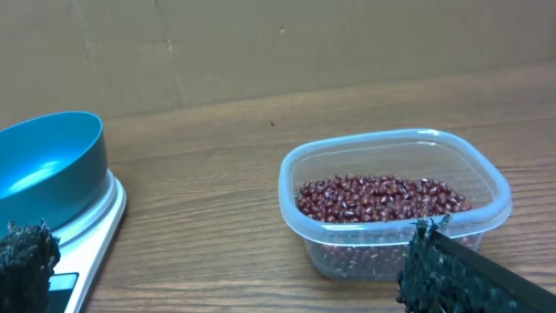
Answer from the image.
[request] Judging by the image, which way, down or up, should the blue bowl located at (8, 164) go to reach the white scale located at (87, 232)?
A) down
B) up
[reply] A) down
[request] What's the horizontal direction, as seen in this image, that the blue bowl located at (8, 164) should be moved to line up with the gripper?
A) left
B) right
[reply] B) right
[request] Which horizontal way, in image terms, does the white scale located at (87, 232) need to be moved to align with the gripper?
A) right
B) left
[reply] A) right
